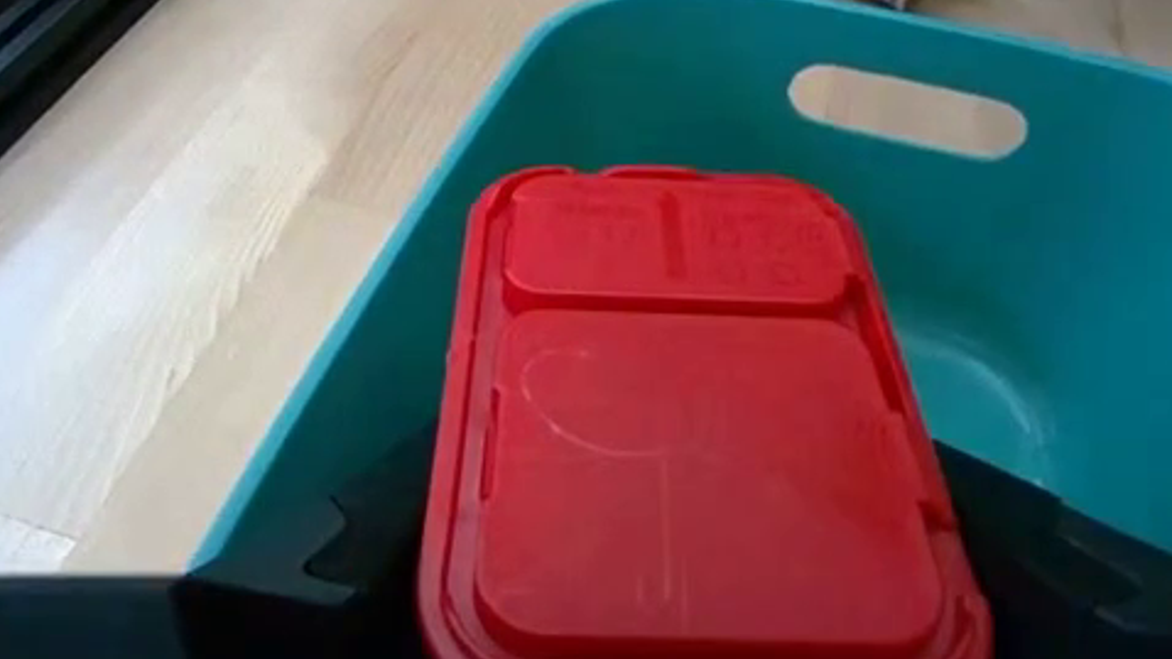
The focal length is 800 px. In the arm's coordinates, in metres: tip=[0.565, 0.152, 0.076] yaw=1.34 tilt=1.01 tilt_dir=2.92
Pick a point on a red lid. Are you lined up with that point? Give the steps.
Red lid: pixel (695, 439)
Spot straight below the gripper: (639, 437)
Error right in the image ≈ 0.003 m
Error up in the image ≈ -0.018 m
Image right, in the arm's axes = (cos(yaw), sin(yaw)) = (cos(1.34), sin(1.34)) = (0.229, 0.973)
Image up, in the arm's axes = (-sin(yaw), cos(yaw)) = (-0.973, 0.229)
Move = error right · image right + error up · image up = 0.003 · (0.229, 0.973) + (-0.018) · (-0.973, 0.229) = (0.018, -0.001) m
New position = tip + move = (0.565, 0.152) + (0.018, -0.001) = (0.583, 0.151) m
Length of the move = √(0.018² + (-0.001)²) = 0.018 m
Lined up (within 0.02 m)? 0.018 < 0.02, so yes
